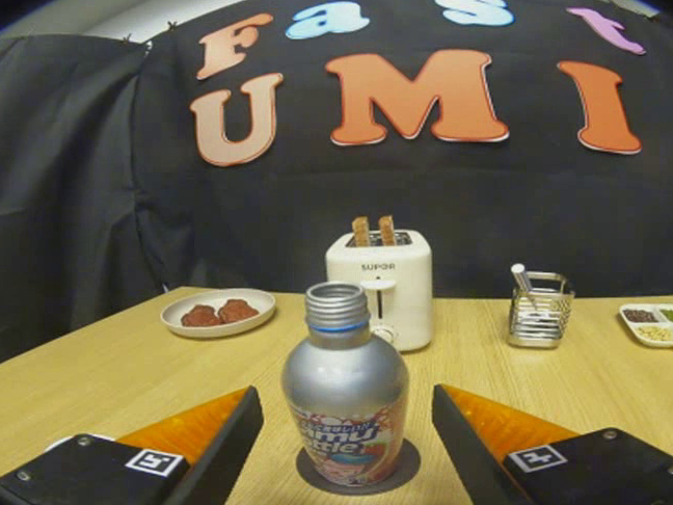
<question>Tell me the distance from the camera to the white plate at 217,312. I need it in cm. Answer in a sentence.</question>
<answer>Its depth is about 60.7 centimetres.</answer>
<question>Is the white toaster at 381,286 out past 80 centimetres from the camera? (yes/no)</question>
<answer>No.</answer>
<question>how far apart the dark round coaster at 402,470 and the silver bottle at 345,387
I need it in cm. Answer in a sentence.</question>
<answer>I'd say 15.4 centimetres.</answer>
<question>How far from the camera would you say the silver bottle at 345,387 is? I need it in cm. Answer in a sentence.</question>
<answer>That's 15.9 centimetres.</answer>
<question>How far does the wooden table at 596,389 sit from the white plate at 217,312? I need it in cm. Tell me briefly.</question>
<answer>Around 62.8 centimetres.</answer>
